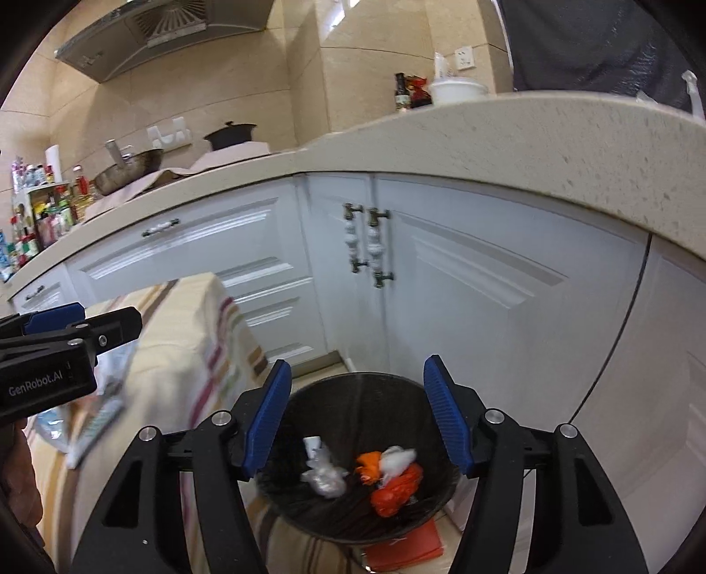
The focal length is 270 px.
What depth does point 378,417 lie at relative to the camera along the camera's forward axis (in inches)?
15.86

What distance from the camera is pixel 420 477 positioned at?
1.081ft

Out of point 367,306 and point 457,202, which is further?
point 367,306

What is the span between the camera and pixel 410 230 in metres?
0.32

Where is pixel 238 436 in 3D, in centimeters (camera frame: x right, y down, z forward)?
(-3.5, 4.1, 6.7)

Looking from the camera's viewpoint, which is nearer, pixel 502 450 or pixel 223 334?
pixel 502 450

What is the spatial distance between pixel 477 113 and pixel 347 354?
0.77 m

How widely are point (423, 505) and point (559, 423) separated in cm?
19.1

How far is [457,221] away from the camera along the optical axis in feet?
0.77

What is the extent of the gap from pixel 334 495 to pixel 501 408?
10.19 inches

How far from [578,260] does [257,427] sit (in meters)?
0.19

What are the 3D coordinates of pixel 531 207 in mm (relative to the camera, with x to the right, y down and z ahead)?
(122, -63, 153)

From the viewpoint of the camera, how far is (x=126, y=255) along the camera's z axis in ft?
1.80

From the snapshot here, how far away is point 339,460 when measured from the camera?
0.37 meters

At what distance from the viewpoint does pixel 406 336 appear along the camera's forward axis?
1.352ft

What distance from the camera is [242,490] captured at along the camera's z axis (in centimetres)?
23.4

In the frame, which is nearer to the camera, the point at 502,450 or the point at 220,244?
the point at 502,450
